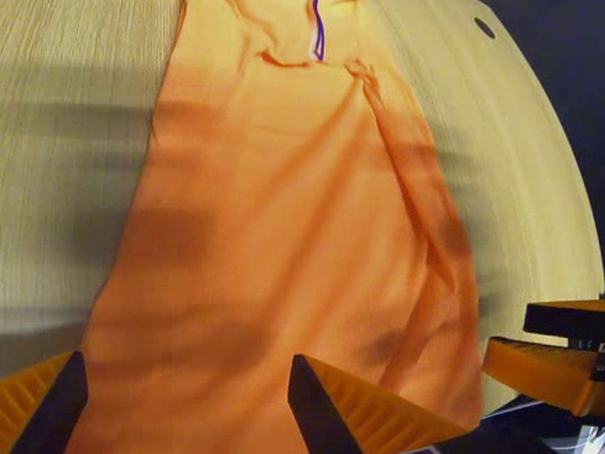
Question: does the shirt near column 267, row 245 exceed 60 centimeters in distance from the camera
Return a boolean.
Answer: false

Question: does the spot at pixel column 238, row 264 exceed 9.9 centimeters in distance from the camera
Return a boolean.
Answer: true

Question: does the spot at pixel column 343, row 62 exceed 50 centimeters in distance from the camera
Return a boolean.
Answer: false

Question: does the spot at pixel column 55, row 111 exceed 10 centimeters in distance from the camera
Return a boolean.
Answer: true

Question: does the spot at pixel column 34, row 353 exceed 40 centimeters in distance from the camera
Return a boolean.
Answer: false

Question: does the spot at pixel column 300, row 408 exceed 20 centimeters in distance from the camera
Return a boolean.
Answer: false

